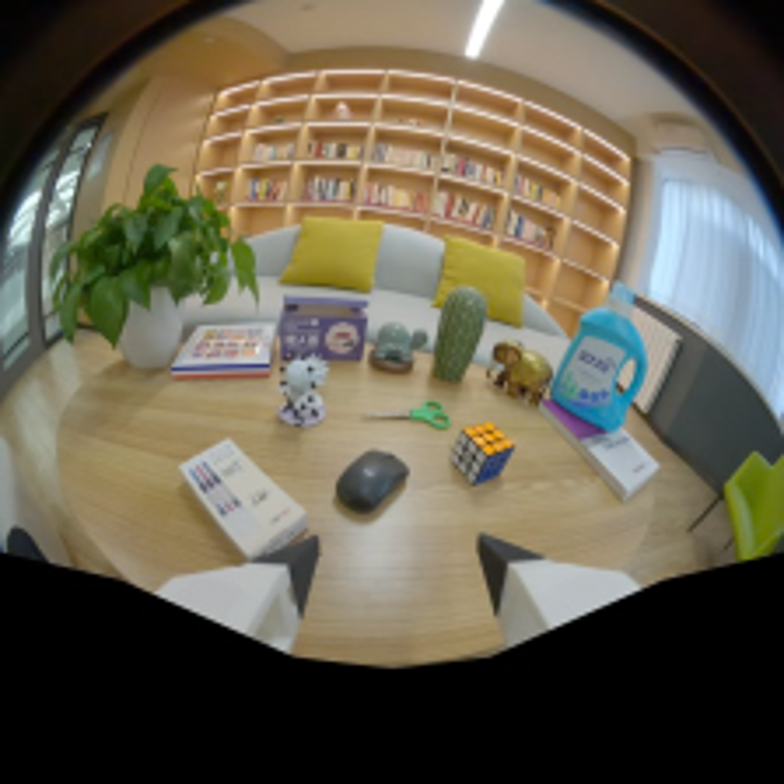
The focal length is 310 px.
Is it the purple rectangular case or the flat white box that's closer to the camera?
flat white box
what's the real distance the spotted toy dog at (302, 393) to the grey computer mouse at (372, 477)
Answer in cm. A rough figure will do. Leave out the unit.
14
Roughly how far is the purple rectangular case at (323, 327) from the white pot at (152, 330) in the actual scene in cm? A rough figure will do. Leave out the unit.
32
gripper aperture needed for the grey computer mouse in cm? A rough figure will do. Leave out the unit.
5
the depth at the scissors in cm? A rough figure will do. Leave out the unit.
47
